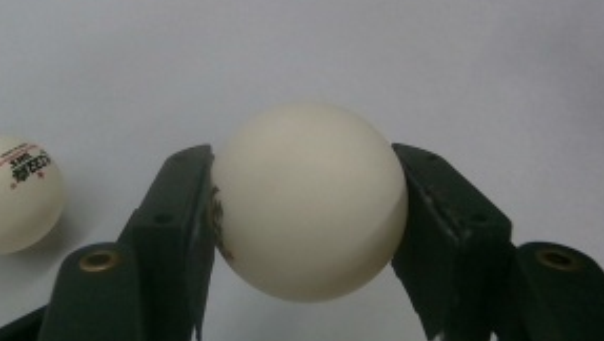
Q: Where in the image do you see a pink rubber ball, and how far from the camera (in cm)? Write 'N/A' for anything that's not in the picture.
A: N/A
Q: At which pixel can you see a white ping-pong ball, and how far away, in cm? Write 'N/A' for anything that's not in the picture.
A: 306,203, 7 centimeters
